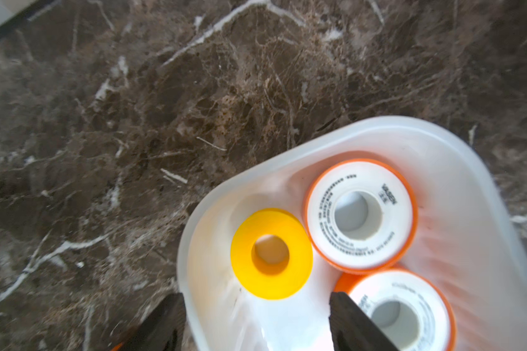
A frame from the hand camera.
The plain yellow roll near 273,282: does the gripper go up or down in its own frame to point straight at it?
down
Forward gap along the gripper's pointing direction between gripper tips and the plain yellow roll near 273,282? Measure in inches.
1.6 inches
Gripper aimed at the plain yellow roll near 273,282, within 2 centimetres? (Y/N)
N
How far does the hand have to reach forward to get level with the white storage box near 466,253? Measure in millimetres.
25 millimetres
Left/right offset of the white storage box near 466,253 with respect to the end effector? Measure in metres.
right by 0.117 metres
